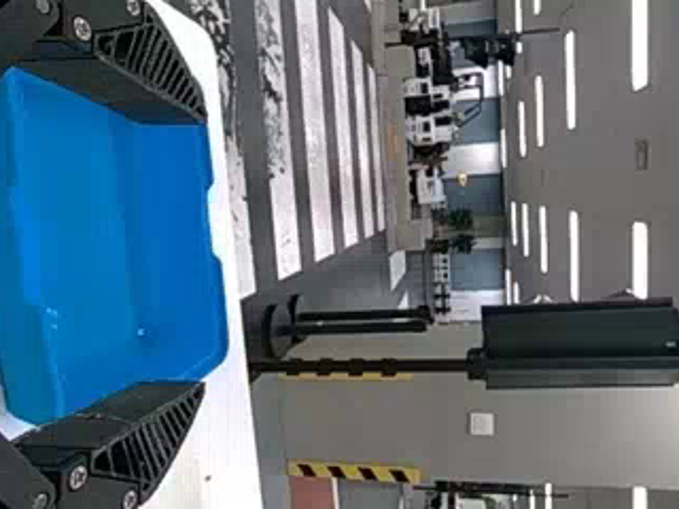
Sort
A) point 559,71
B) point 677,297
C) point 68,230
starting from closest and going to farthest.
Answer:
point 68,230 < point 677,297 < point 559,71

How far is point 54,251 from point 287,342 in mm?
2503

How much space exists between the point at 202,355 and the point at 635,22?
4.68 m

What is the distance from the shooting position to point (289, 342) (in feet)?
9.53

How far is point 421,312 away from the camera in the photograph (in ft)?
8.99

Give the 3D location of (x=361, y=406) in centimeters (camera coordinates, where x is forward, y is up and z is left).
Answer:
(264.7, -87.7, -13.3)

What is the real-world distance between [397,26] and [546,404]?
602.9cm

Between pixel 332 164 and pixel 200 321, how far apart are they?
3696mm

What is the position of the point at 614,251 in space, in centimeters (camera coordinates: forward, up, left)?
(464.2, 3.2, -290.9)

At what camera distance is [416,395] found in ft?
8.39

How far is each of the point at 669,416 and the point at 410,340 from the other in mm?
1442

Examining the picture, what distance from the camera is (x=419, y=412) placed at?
8.402ft

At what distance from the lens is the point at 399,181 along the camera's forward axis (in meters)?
7.58

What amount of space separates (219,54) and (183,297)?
6.702 feet

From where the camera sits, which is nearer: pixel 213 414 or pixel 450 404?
pixel 213 414

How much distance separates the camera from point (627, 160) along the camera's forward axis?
4.23 m

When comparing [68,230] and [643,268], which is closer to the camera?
[68,230]

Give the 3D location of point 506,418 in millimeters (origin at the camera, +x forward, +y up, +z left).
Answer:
(2437, -898, -909)

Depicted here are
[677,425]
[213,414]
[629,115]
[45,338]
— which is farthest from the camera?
[629,115]

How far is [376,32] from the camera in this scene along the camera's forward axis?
643.5 centimetres

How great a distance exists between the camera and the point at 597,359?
158.3cm

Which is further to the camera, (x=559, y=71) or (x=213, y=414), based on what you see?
(x=559, y=71)

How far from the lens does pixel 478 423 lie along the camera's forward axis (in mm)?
2474
